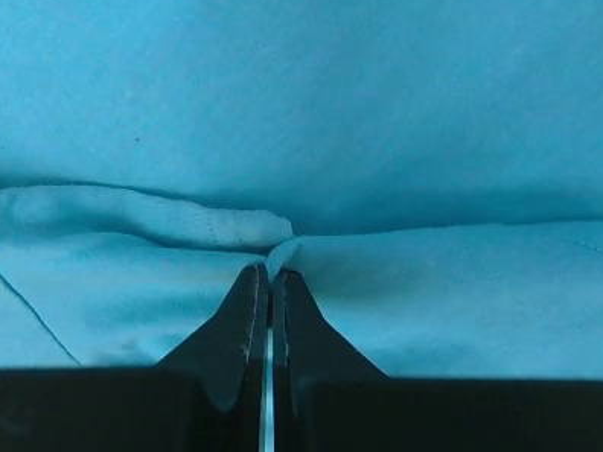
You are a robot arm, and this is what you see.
How far off is the spot at pixel x=17, y=163 from whoever took this picture? Report lengths in cm. Answer: around 14.8 cm
Can you tell how far the spot at pixel x=293, y=152 is from the camera? Report lengths in cm. Answer: around 14.7 cm
how far is the spot at pixel x=140, y=282 from the spot at pixel x=373, y=347 in real life
Report lengths in cm. Answer: around 6.7 cm
